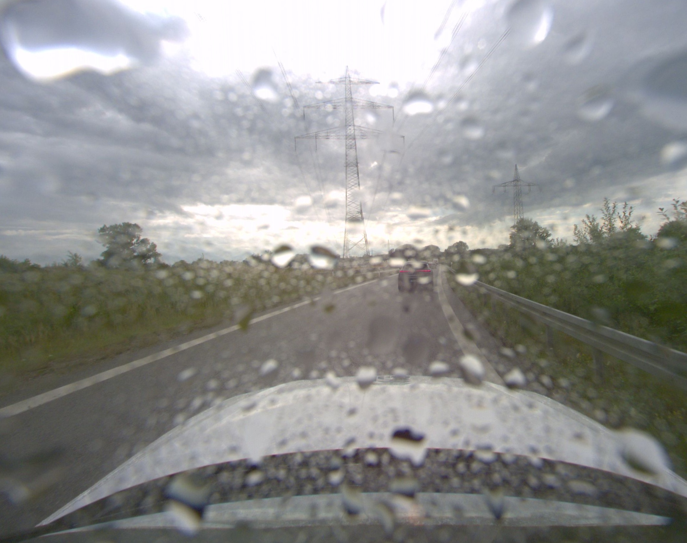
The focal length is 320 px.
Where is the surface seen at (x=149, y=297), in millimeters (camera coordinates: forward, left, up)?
(12110, 6768, -871)

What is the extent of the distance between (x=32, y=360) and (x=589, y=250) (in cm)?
1497

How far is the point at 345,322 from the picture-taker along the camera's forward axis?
804 centimetres

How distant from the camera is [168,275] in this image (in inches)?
644

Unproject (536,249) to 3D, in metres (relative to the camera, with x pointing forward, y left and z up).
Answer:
(19.20, -12.68, 1.39)

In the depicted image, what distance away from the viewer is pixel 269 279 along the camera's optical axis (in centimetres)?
2007

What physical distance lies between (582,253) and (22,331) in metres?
16.8

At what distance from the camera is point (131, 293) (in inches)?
494

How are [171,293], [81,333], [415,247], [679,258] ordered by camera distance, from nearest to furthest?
[679,258] < [81,333] < [171,293] < [415,247]

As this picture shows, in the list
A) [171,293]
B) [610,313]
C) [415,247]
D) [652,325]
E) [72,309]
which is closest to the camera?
[652,325]

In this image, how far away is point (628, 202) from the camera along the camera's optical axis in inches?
359

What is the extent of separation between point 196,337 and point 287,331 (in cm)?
177

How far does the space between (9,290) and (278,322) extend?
7290mm

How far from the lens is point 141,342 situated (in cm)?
678

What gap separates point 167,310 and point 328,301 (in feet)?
18.7

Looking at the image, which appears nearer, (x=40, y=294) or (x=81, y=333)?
(x=81, y=333)

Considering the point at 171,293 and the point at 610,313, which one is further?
the point at 171,293

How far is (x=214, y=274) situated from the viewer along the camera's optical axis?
61.5 feet

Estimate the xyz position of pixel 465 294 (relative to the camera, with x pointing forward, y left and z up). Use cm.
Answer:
(1183, -477, -89)

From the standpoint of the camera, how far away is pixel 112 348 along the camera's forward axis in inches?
250

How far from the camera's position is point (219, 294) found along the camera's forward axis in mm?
14948

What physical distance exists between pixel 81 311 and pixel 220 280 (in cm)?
782

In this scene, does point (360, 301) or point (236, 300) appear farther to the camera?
point (236, 300)
